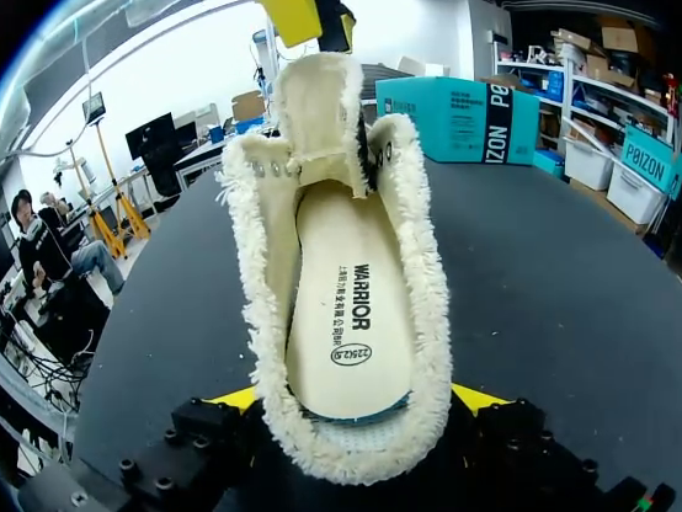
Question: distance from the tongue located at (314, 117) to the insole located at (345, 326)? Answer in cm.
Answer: around 11.4 cm

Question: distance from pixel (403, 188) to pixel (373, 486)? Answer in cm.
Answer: around 12.0 cm

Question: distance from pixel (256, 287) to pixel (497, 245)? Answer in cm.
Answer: around 19.6 cm

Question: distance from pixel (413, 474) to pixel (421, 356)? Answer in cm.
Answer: around 6.1 cm

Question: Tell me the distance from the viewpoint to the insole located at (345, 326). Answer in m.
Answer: around 0.107 m

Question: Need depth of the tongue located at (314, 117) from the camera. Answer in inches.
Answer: around 5.2 in

